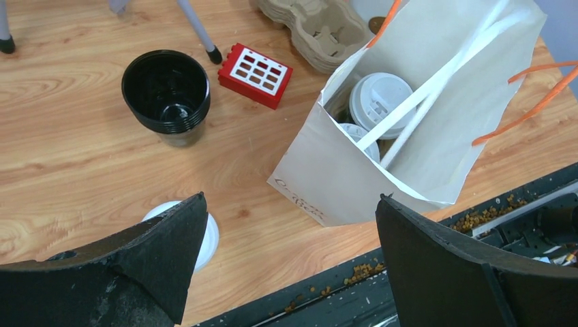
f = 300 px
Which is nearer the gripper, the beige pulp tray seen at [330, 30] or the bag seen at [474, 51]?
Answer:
The bag.
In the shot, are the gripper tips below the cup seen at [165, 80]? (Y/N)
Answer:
Y.
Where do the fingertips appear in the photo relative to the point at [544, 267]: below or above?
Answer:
Above.
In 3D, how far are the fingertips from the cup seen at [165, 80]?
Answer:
289 millimeters.
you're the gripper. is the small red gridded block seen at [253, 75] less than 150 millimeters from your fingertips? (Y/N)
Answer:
N.
